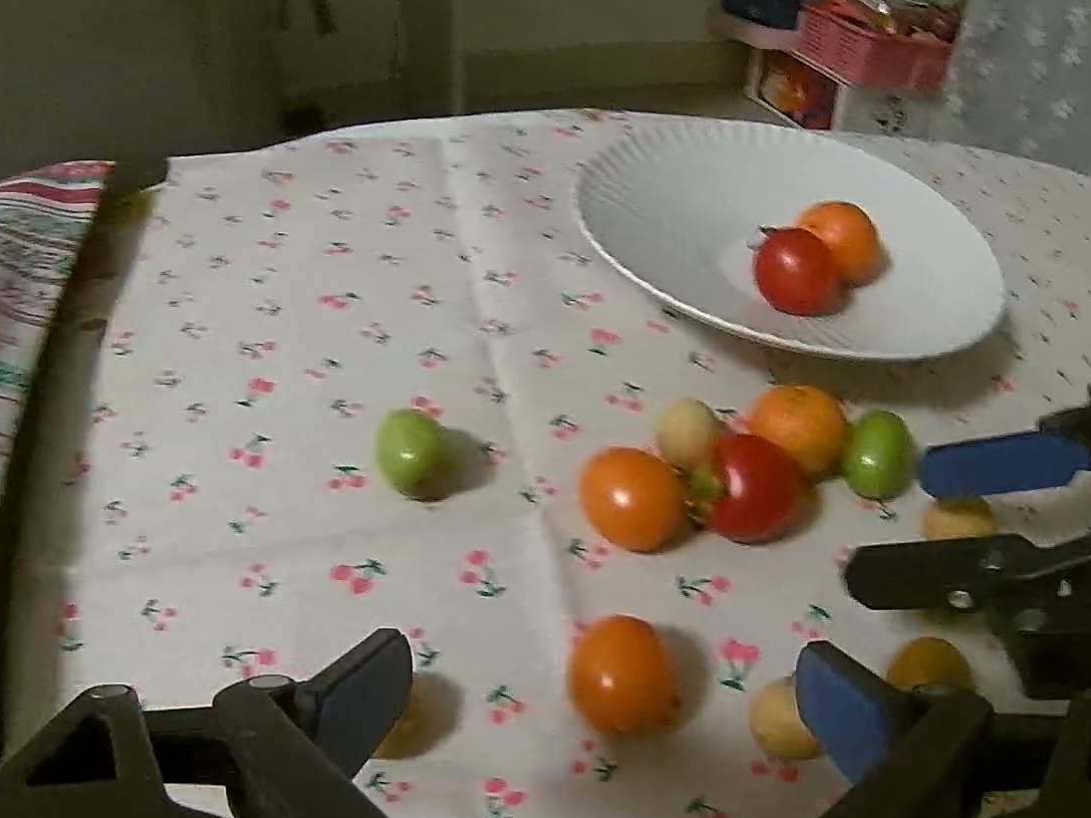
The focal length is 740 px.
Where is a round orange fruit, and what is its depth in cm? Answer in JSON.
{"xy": [623, 674], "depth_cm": 19.5}
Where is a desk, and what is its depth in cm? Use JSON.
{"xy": [307, 353], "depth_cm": 30.3}
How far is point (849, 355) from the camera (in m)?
0.260
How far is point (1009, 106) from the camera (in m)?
0.970
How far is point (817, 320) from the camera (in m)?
0.324
